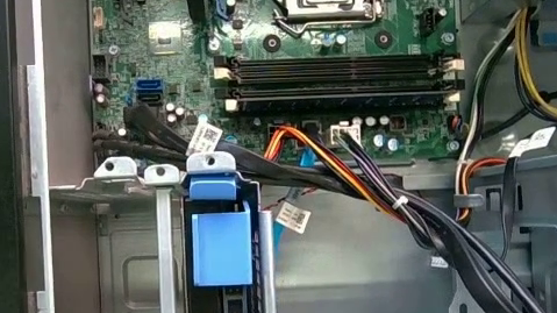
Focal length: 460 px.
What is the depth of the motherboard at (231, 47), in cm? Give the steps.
Actual span ≈ 24.6 cm
Endpoints: (92, 47), (457, 47)
Apparent span = 457 − 92 = 365 px
Depth = focal length × actual span ÷ apparent span = 460 × 24.6 ÷ 365 = 31.0 cm
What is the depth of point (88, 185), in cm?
17.4
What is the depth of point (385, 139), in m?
0.308
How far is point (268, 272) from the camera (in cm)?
17.8
